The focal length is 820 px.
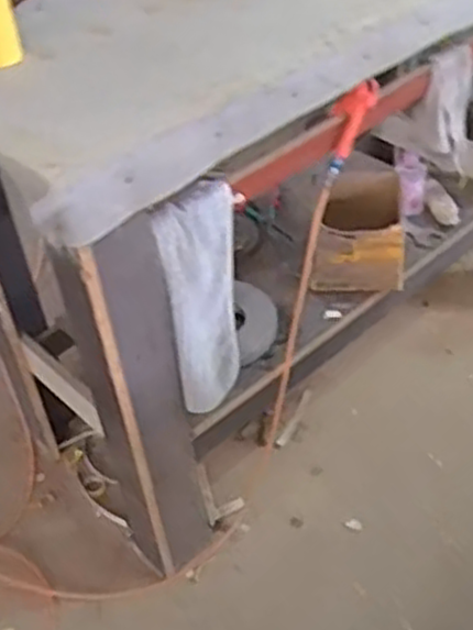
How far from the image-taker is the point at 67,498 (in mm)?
1804

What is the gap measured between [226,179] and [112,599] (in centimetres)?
88.7

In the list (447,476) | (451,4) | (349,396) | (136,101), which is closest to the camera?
(136,101)

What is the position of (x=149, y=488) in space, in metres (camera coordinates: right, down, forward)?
(-0.158, 0.313, 1.491)

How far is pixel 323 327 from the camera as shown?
171.7cm

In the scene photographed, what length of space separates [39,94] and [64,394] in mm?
674

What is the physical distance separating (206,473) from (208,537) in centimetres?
15.2

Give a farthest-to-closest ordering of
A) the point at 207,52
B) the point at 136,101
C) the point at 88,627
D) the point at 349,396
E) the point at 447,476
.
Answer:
the point at 349,396 > the point at 447,476 > the point at 88,627 > the point at 207,52 > the point at 136,101

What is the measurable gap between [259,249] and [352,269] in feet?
0.824

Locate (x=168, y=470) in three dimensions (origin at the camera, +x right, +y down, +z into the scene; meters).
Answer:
(-0.137, 0.313, 1.674)

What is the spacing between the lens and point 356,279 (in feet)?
5.678

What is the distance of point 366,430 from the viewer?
1941 mm

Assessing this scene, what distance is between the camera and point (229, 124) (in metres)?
1.171

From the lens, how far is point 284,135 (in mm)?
1285

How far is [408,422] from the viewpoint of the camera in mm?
1942

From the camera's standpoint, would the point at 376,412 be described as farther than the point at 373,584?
Yes

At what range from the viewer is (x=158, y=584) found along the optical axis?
1.647m

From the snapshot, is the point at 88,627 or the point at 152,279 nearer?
the point at 152,279

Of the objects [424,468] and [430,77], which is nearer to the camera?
[430,77]

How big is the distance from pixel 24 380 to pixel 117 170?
0.803 m

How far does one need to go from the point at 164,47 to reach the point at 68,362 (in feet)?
2.770

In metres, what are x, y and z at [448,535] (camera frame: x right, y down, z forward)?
(0.437, 0.456, 1.716)

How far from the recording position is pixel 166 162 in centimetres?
112.4
